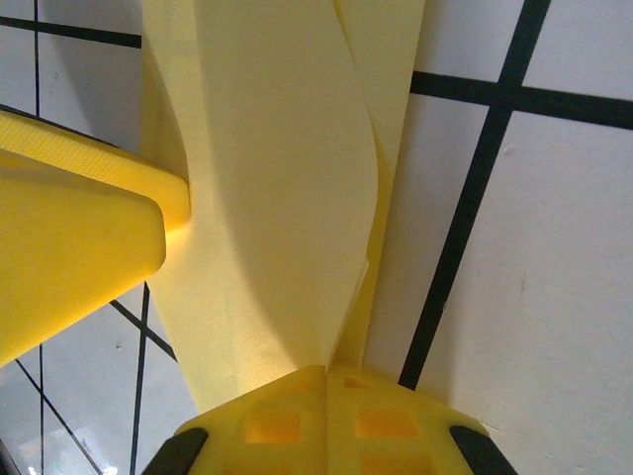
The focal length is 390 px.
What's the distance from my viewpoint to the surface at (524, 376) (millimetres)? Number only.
70

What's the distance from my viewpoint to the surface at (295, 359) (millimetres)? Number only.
102

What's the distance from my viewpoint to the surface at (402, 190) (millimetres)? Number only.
79

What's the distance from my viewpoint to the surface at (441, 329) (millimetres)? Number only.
78

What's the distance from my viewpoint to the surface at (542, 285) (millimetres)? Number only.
67

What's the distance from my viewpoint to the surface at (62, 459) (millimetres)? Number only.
227

